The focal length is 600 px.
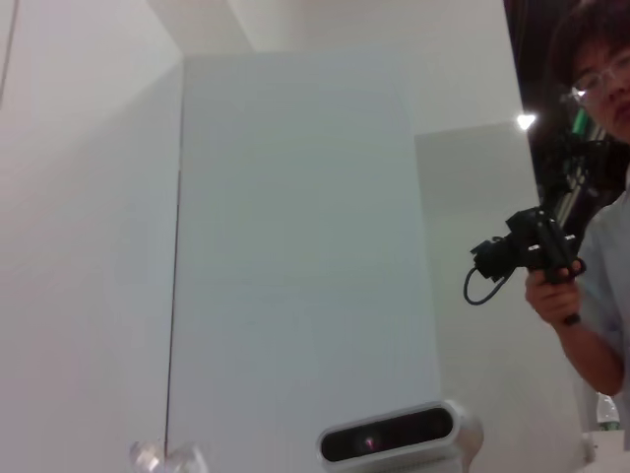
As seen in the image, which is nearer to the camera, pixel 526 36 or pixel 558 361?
pixel 558 361

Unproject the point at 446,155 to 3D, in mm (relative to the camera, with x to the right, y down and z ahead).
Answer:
(481, -293, 2095)

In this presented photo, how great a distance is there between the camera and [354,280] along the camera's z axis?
34.14 inches

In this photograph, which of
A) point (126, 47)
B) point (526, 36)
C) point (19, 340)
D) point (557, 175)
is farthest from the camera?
point (526, 36)

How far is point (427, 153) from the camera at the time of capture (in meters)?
2.114

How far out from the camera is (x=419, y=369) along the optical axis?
0.812 m

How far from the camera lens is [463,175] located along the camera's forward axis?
2057 millimetres

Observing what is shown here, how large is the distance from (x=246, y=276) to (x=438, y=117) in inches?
57.84

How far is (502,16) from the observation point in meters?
2.293

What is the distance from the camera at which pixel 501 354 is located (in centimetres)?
183.1

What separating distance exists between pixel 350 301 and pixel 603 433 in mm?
1355

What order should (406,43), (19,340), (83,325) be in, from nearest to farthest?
1. (19,340)
2. (83,325)
3. (406,43)

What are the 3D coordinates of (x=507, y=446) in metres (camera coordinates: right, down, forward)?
(0.566, 0.591, 1.722)

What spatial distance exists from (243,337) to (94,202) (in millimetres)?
283

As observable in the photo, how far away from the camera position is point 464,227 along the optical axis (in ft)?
6.543

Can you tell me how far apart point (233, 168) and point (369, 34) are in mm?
1603

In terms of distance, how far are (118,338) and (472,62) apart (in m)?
1.873

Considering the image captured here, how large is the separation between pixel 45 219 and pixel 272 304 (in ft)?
1.144

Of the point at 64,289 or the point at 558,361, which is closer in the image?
the point at 64,289

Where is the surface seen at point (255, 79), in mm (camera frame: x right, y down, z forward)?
(-90, -271, 1019)

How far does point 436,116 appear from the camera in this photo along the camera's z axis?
2.159 meters

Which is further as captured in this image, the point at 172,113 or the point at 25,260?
the point at 172,113

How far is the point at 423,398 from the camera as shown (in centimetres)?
79.6
